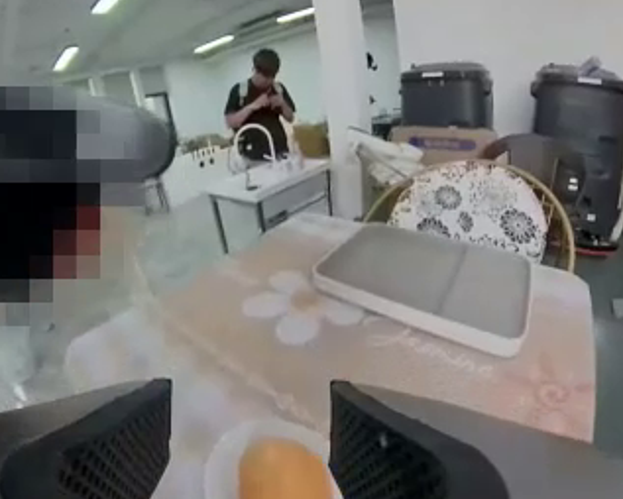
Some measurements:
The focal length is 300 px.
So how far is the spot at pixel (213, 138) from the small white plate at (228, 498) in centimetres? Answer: 535.4 centimetres.
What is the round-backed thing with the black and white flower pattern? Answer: It is a chair with a floral cushion or cover on its back.
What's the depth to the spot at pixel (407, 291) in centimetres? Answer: 43.7 centimetres.
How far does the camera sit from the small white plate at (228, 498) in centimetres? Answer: 19.5 centimetres.
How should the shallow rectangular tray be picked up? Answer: Grip it firmly by its raised rim and keep it level as you lift.
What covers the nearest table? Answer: A pale tablecloth with flower designs
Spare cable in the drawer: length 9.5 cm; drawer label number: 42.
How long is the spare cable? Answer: 9.5 cm
